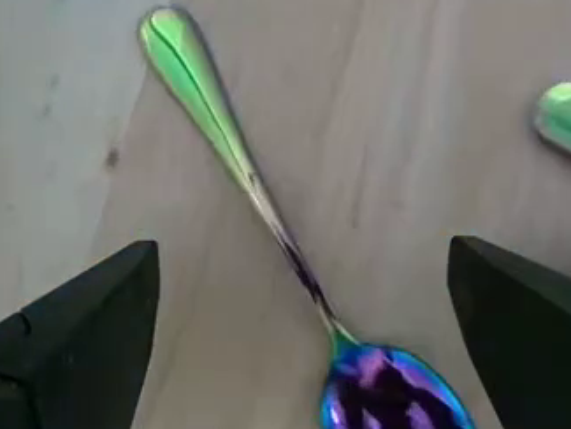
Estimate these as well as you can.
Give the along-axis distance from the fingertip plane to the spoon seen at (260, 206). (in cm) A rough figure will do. About 3 cm.
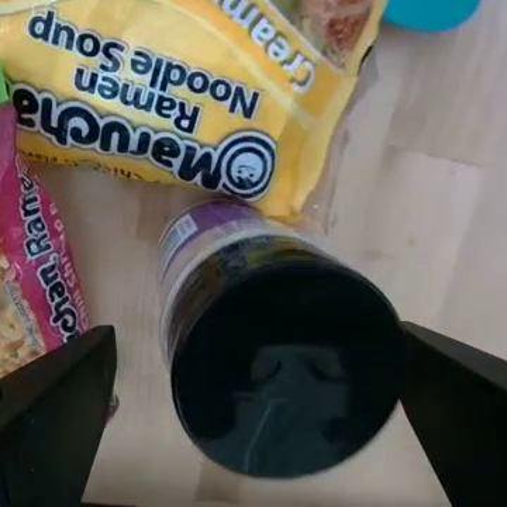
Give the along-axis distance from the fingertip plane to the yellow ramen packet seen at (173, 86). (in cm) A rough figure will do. About 6 cm.
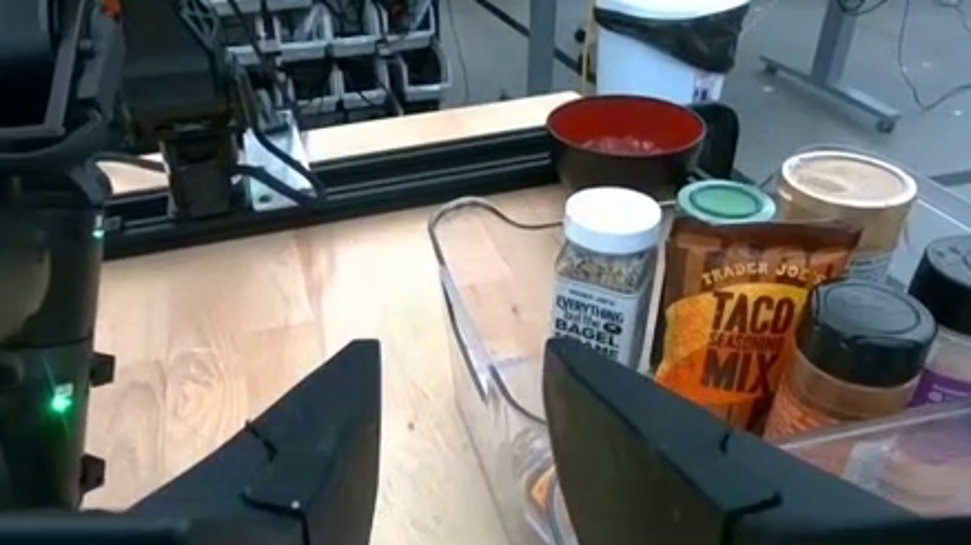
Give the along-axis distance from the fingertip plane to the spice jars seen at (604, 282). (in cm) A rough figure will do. About 22 cm.
